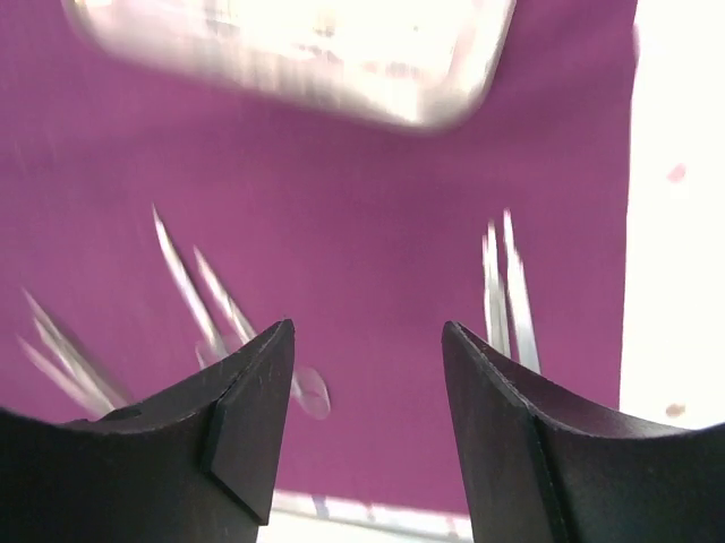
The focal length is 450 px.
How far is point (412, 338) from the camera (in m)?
0.282
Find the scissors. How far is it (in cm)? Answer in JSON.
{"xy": [310, 393], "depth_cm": 32.6}
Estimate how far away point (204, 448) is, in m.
0.071
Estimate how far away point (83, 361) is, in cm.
39.0
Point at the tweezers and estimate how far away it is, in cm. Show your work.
Pixel: (514, 293)
Opposite edges: (484, 297), (527, 290)
Span in the image = sqrt((527 - 484)**2 + (297 - 290)**2) = 44 px
True span ~ 2.4 cm
Distance = focal length * true span / span in the image = 450 * 2.4 / 44 = 24.5 cm
